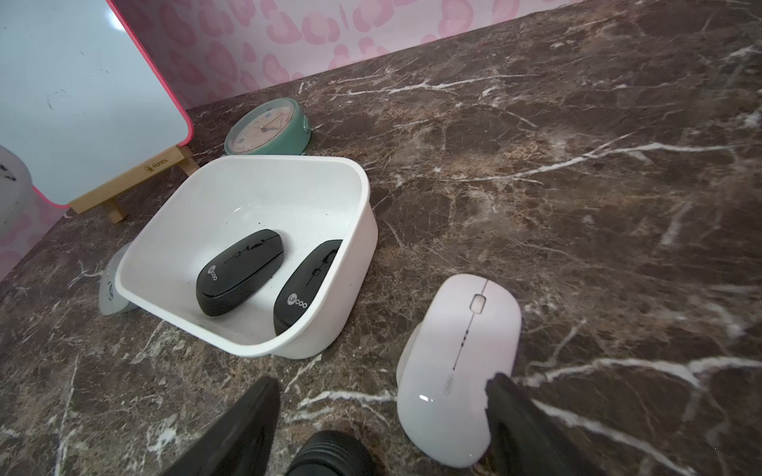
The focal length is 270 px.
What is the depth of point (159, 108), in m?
0.389
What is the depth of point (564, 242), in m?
0.207
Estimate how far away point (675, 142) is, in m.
0.222
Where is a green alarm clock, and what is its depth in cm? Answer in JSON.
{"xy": [274, 131], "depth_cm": 38.2}
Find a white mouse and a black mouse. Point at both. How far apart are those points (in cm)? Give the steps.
White mouse: at (461, 346), depth ≈ 16.1 cm
Black mouse: at (242, 268), depth ≈ 25.9 cm
Difference across the image ≈ 18.5 cm
Depth difference = 25.9 - 16.1 = 9.8 cm
Straight-line distance = √(difference across the image² + depth difference²) = √(18.5² + 9.8²) = 20.9 cm
